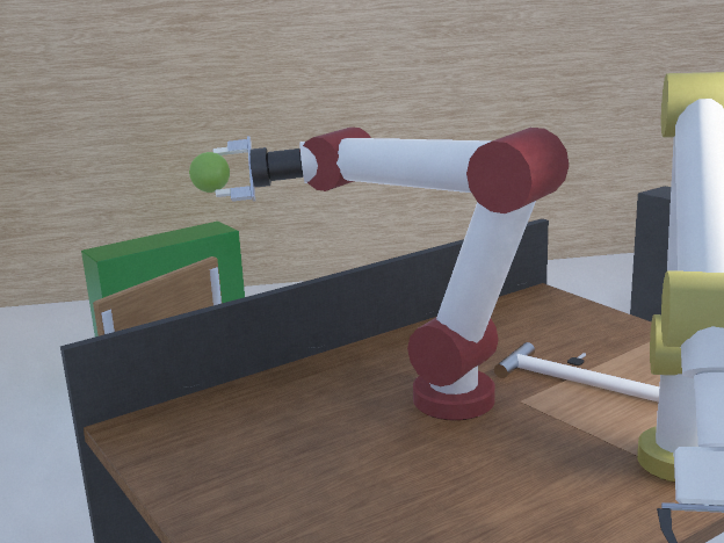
Input: How far is the spot at 277,356 from the hammer at 572,374 (metres)?
Output: 0.53
Input: How far away from the viewer does the hammer at 572,374 sit (metres)?
Output: 1.53
Input: Camera distance of the spot at 497,154 (metres)?
Output: 1.24
Input: how much farther is the spot at 420,389 compared to the spot at 535,167
Report lengths in metres.
Output: 0.24
